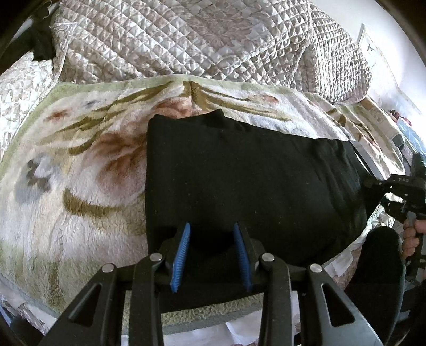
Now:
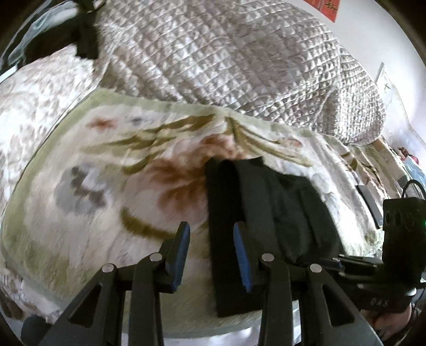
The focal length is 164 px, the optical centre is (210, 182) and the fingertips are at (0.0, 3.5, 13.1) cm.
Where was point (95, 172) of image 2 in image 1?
[46, 160]
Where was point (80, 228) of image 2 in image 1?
[29, 216]
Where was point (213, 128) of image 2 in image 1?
[168, 93]
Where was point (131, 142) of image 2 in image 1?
[81, 124]
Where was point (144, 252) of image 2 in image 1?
[78, 231]
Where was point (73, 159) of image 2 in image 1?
[30, 154]
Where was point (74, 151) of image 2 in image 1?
[31, 146]
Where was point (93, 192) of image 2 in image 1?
[41, 179]
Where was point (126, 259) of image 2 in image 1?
[63, 240]
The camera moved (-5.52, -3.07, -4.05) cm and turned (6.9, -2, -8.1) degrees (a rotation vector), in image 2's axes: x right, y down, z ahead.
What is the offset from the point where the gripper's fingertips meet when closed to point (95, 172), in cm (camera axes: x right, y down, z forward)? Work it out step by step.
Same point in image 1: (46, 160)
Lens distortion: too large to triangulate
Depth ≈ 19.0 cm
Right of the camera ≈ -16.2 cm
Down from the camera ≈ -1.5 cm
From the fingertips = (right, down, depth) - fingertips = (-16.2, -1.5, 19.0) - (0.0, 3.5, 13.1) = (-16.2, -5.0, 5.9) cm
Would closing now pinch that exact spot? no
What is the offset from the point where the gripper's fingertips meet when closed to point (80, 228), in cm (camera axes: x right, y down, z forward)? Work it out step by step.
Same point in image 1: (29, 216)
Lens distortion: too large to triangulate
Depth ≈ 13.5 cm
Right of the camera ≈ -14.6 cm
Down from the camera ≈ 5.1 cm
From the fingertips = (right, down, depth) - fingertips = (-14.6, 5.1, 13.5) - (0.0, 3.5, 13.1) = (-14.6, 1.6, 0.4) cm
Would closing now pinch that exact spot? no
